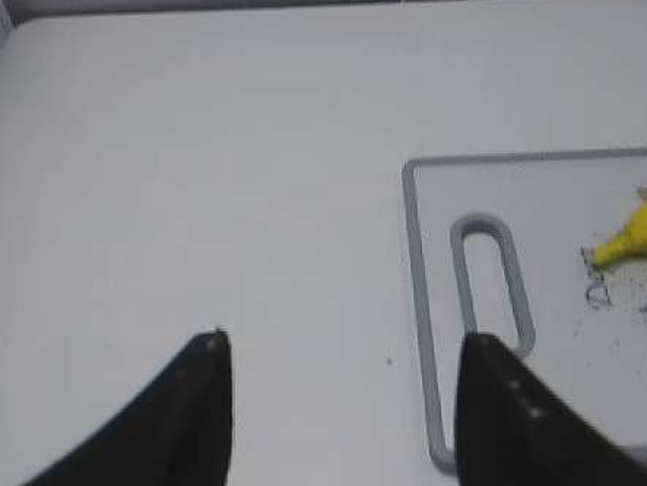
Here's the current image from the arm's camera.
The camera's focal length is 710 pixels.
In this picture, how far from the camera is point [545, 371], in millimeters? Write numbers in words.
four hundred ten millimetres
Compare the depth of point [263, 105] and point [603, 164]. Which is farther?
point [263, 105]
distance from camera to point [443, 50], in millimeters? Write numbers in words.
six hundred twenty-one millimetres
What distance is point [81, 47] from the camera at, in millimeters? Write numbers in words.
six hundred fifty-nine millimetres
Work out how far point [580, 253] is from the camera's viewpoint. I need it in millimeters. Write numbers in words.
four hundred sixty millimetres
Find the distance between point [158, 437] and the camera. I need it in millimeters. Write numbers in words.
eighty-six millimetres
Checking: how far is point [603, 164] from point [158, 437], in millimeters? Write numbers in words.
four hundred eighty-four millimetres
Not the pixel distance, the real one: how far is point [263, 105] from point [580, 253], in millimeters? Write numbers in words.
two hundred seventy-seven millimetres
